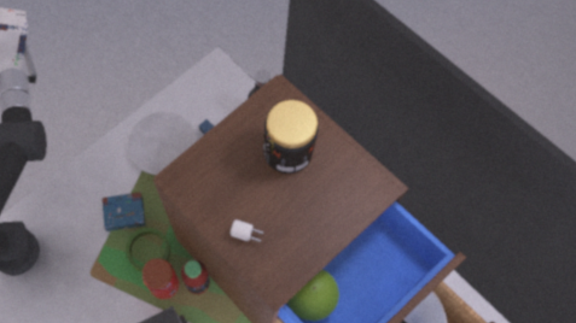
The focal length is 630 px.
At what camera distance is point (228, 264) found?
94.9 centimetres

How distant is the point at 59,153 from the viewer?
2.28 meters

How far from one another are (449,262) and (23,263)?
2.723 feet

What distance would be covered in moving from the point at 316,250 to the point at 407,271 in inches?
7.68

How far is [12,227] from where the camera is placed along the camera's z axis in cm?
117.5

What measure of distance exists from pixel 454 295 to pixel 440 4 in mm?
1773

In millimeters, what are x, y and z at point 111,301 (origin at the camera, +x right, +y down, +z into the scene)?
(-363, 292, 1260)

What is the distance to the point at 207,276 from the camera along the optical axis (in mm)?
1209

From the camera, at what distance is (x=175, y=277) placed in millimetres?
1213

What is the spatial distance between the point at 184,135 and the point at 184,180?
0.43 m

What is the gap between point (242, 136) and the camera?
3.332ft

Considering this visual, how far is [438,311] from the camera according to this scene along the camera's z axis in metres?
1.12

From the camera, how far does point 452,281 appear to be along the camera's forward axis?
1.32m

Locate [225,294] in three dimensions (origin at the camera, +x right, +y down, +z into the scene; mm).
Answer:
(-129, 274, 1281)

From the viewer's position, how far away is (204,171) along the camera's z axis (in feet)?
3.25

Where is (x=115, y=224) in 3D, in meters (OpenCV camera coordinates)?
(-0.365, 0.136, 1.295)
